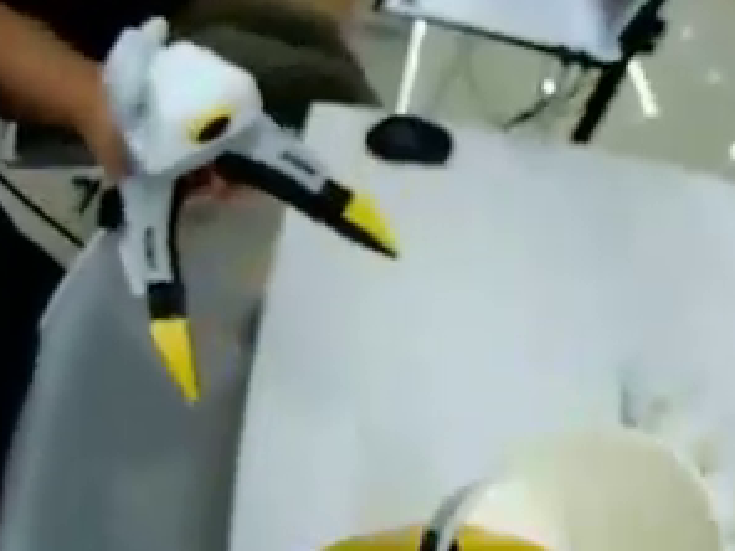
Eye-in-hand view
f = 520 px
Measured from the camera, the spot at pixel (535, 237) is 550 millimeters away.
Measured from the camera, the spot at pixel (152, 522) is 345 millimeters away.
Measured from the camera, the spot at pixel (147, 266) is 279 millimeters away.
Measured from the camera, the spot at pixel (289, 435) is 419 millimeters away.
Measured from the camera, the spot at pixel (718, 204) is 617 millimeters away.
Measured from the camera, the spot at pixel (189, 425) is 392 millimeters away.
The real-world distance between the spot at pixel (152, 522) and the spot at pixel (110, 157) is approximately 261 millimeters.
